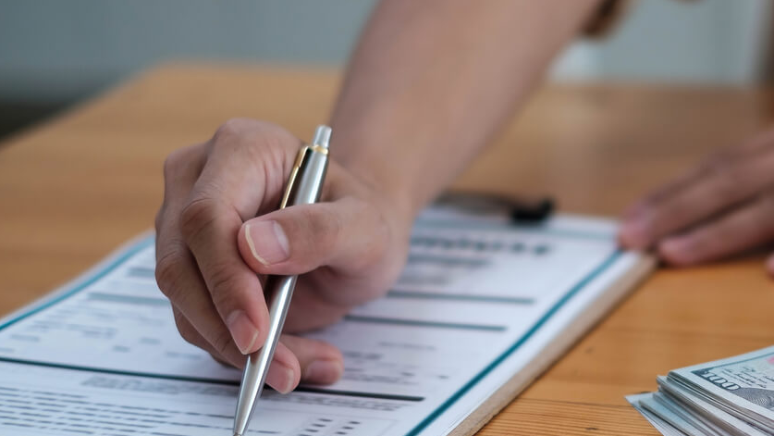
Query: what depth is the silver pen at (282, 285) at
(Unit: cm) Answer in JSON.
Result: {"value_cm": 54.9}
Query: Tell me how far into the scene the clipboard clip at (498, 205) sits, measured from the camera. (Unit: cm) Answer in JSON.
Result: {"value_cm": 78.1}
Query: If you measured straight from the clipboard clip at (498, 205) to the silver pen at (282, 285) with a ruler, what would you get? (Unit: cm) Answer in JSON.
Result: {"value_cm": 24.2}
